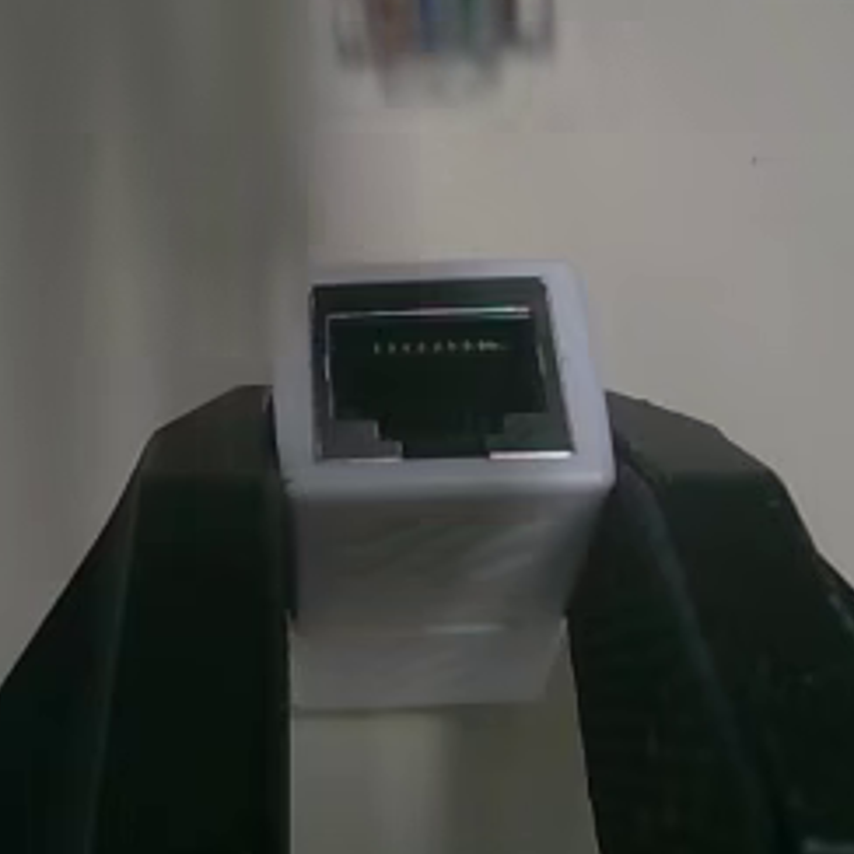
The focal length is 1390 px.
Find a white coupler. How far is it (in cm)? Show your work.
Position in the image: (439, 477)
Endpoints: (289, 491), (614, 471)
Apparent size = √((614 − 289)² + (491 − 471)²) = 326 px
Actual size ≈ 1.9 cm
Distance from the camera = focal length × actual size ÷ apparent size = 1390 × 1.9 ÷ 326 = 8.1 cm
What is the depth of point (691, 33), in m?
0.133
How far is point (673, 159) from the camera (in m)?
0.128
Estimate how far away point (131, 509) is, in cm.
7.6
